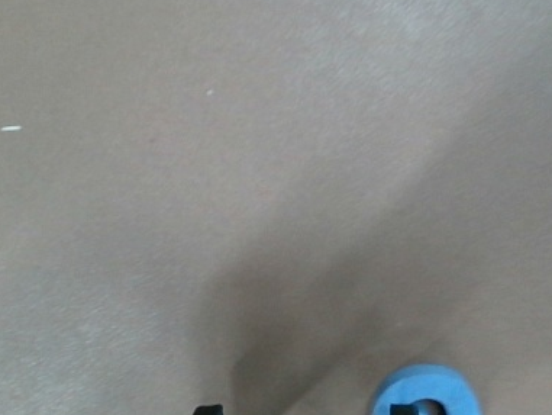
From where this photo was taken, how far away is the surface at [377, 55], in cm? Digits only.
15.6
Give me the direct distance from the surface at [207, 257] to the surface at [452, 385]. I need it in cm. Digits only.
8.0
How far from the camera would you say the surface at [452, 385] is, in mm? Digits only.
155
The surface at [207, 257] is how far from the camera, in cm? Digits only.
16.4
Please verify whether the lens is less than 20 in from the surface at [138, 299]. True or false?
True
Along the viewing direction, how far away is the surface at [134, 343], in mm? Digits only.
168
